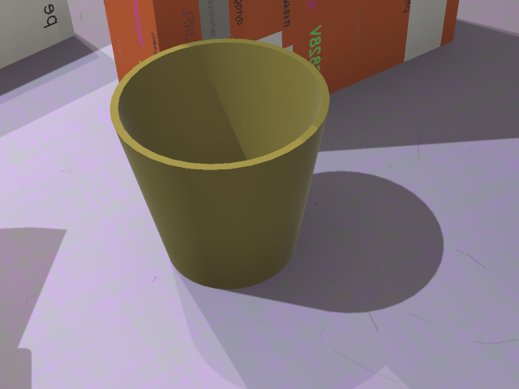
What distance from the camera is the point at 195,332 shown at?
0.308m

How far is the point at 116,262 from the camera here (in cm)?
33.6

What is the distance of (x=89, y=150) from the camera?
0.392m

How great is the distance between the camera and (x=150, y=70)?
0.311m

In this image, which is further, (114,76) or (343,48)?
(114,76)

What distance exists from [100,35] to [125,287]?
203 mm

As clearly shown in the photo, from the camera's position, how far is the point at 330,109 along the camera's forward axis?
41.1 cm

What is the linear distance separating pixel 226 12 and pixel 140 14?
38mm

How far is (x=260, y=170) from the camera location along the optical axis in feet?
0.875

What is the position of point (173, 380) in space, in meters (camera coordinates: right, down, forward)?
(-0.032, 0.070, 0.292)

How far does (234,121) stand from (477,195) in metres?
0.117

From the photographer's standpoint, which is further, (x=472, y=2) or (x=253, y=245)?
(x=472, y=2)

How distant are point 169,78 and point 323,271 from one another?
0.337 ft

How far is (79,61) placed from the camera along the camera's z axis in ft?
1.481

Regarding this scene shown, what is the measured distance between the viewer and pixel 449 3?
43.2cm

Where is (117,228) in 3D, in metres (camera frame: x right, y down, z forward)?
(-0.064, 0.016, 0.351)

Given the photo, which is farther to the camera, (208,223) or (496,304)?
(496,304)
